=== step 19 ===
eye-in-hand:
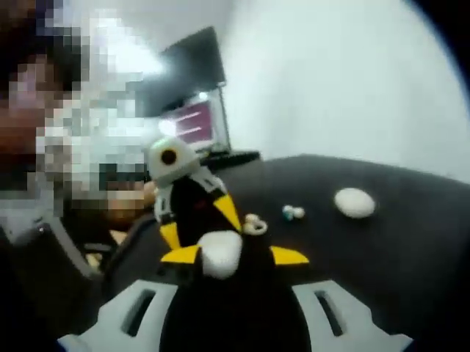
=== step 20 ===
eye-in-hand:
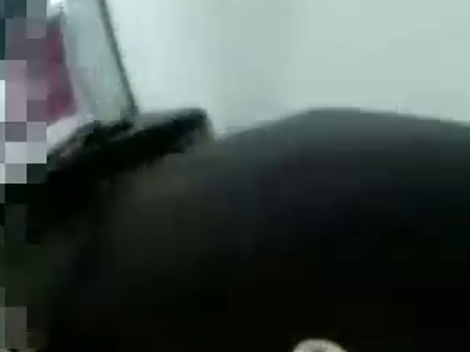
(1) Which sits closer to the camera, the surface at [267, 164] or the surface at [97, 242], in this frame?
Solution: the surface at [97, 242]
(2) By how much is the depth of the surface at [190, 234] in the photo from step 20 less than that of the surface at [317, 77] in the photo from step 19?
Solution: 198 mm
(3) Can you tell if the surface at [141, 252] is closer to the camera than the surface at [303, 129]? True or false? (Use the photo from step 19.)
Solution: true
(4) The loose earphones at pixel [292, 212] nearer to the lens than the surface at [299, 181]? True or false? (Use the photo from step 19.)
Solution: true
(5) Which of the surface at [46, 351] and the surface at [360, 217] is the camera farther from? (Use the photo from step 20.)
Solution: the surface at [360, 217]
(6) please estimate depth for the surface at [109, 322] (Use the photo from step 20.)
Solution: about 221 mm
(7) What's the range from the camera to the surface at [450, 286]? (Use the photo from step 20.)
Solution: about 166 mm
